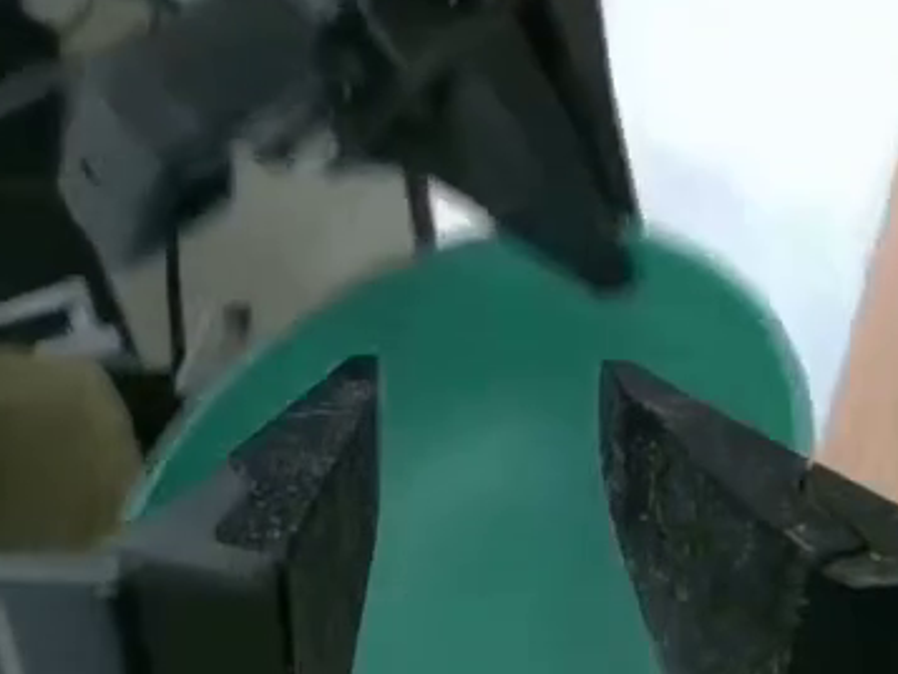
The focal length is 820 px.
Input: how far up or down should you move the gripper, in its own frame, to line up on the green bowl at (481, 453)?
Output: Move 80 millimeters down.
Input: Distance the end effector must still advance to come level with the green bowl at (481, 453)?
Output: Something like 102 millimeters.
